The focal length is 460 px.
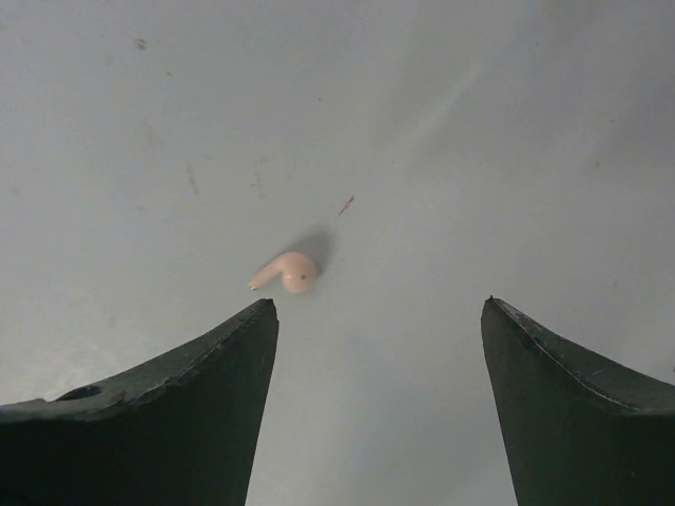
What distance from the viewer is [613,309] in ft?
0.655

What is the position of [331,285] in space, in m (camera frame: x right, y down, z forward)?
(-0.002, 0.015, 0.210)

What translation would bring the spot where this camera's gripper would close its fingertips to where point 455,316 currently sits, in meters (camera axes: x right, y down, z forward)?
(0.041, 0.012, 0.059)

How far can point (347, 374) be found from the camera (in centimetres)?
22.2

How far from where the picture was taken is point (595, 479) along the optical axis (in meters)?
0.068

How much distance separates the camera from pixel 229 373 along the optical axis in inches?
4.09

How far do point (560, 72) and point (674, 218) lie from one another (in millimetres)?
83

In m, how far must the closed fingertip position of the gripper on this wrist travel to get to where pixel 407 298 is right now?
0.062

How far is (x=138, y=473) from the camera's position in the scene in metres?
0.068

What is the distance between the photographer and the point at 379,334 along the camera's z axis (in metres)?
0.214

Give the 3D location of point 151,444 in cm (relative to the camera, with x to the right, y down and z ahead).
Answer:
(-2.8, 2.9, 7.0)

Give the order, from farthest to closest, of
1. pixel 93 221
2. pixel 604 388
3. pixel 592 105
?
pixel 93 221 → pixel 592 105 → pixel 604 388

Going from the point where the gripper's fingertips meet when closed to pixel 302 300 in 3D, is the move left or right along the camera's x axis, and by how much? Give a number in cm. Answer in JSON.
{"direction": "left", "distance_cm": 3.0}

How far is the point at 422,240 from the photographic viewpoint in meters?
0.200

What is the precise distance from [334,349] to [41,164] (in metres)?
0.152

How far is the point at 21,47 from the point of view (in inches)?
7.67

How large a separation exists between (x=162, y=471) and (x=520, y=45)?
18.5 centimetres

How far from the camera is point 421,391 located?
0.221m

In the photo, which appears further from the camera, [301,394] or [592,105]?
[301,394]

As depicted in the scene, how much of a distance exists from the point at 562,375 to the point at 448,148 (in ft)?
0.416

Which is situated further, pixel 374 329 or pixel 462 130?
pixel 374 329

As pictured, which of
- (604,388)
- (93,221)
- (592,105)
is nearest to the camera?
(604,388)

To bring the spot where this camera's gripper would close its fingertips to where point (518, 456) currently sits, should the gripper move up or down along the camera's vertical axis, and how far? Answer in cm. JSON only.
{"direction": "down", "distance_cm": 3.2}

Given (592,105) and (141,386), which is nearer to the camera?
(141,386)

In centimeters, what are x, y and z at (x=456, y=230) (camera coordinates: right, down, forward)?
(5.3, -1.0, 19.7)

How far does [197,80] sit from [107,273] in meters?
0.098
